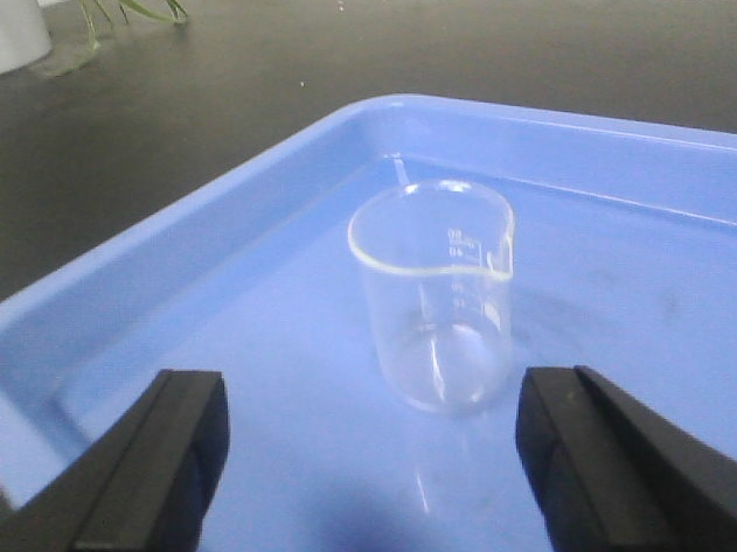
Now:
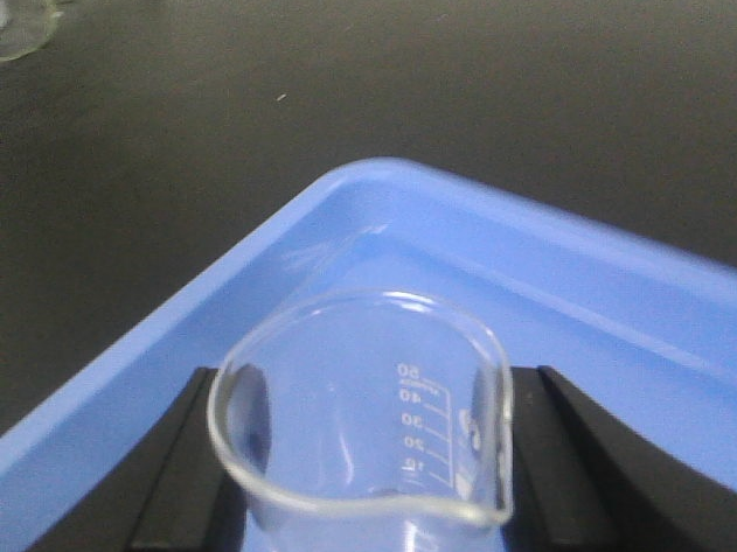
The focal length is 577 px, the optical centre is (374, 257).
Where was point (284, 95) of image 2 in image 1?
[304, 82]
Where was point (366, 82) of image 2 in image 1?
[377, 70]
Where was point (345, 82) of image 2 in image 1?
[358, 71]
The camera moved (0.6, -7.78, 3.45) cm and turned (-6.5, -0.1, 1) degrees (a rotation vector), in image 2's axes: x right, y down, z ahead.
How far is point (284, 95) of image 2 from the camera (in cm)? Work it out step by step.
Same point in image 1: (304, 82)
Lens distortion: small
Corrected for the turn = (304, 82) rotated by (6.5, 0.1, -1) degrees = (298, 9)
Parallax in y = 9 − 95 = -86 px
Pixels from centre = 9 − 257 = -248 px
Depth = (focal length × move down − pixels from centre × move ahead) / parallax = (577 × (-7.78) − (-248) × 3.45) / (-86) = (-4489.06 − (-855.6)) / (-86) = -3633.46 / (-86) = 42.2 cm
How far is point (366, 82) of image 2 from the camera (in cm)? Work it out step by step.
Same point in image 1: (377, 70)
Lens distortion: small
Corrected for the turn = (377, 70) rotated by (6.5, 0.1, -1) degrees = (374, -5)
Parallax in y = -5 − 82 = -87 px
Pixels from centre = -5 − 257 = -262 px
Depth = (focal length × move down − pixels from centre × move ahead) / parallax = (577 × (-7.78) − (-262) × 3.45) / (-87) = (-4489.06 − (-903.9)) / (-87) = -3585.16 / (-87) = 41.2 cm
